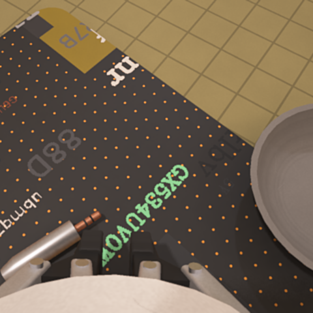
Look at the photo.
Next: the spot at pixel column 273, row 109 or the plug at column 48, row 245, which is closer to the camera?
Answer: That's the plug at column 48, row 245.
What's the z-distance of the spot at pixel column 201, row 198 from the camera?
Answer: It's roughly 0.19 meters from the lens.
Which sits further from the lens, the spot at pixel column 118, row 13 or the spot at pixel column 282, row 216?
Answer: My answer is the spot at pixel column 118, row 13.
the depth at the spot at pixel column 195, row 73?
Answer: The spot at pixel column 195, row 73 sits about 0.22 meters away.
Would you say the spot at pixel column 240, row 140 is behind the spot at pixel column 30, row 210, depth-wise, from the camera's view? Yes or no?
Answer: Yes
